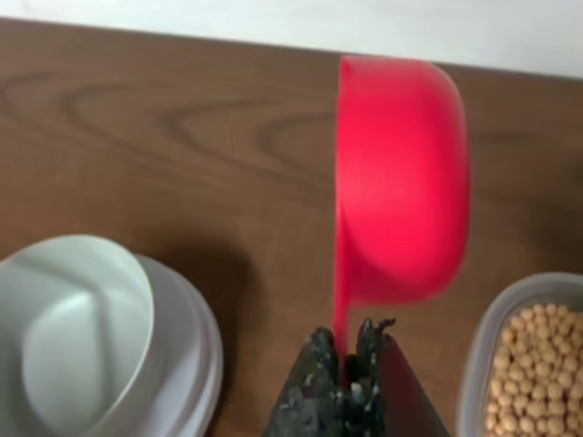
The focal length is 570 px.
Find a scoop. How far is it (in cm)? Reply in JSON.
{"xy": [401, 153], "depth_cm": 9.8}
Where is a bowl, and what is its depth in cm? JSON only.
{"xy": [39, 363], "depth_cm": 32.3}
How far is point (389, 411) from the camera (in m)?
0.068
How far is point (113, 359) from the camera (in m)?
0.318
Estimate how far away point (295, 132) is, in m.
0.456
